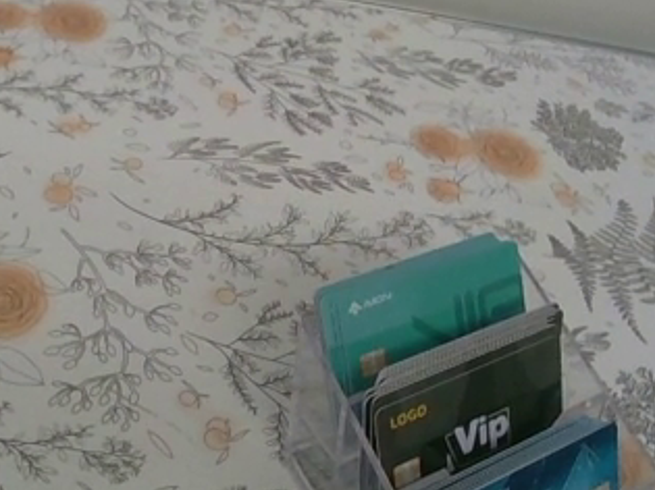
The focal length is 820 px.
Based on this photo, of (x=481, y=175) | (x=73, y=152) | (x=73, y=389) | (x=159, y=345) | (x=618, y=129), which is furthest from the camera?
(x=618, y=129)

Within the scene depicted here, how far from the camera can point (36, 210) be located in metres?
0.367

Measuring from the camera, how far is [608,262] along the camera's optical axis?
1.464ft

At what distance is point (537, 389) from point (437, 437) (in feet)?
0.159

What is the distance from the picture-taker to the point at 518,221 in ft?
1.473

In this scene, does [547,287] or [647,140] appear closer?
[547,287]

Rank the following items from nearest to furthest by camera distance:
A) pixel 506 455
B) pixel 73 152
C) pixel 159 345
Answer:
pixel 506 455, pixel 159 345, pixel 73 152

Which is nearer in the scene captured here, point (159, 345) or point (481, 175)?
point (159, 345)

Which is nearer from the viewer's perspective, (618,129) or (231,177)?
(231,177)

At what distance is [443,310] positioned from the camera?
0.313 meters

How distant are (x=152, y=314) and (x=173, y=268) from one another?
2.7 centimetres

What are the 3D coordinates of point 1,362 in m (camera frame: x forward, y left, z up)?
(0.313, 0.130, -0.047)

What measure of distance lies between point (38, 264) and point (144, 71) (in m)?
0.150

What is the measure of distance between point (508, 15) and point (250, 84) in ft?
0.864

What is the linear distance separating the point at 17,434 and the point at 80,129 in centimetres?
17.2

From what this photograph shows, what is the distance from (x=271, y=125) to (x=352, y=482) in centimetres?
22.4

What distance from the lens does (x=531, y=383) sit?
31.3 centimetres

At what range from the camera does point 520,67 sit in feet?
1.803

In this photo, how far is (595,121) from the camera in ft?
1.741

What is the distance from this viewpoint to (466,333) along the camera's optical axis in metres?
0.320

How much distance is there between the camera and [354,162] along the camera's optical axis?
1.460 ft

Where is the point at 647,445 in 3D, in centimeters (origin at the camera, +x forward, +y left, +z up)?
(37.4, -13.7, -8.7)

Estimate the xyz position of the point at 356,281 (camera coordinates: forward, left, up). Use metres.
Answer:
(0.293, -0.010, -0.013)
